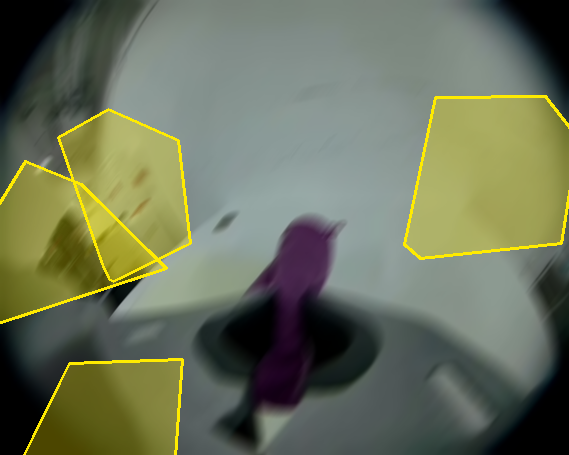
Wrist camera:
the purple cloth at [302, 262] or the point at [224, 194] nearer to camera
the purple cloth at [302, 262]
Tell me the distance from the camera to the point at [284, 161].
37.9 cm
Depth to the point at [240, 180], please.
46.5 cm
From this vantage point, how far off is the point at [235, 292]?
21.2 cm
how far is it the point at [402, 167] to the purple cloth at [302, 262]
38.8 cm
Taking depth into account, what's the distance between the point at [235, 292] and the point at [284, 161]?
36.1 cm
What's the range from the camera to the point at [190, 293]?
22.1 cm
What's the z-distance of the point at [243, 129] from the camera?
35.8 cm
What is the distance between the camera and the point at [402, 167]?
27.4 cm
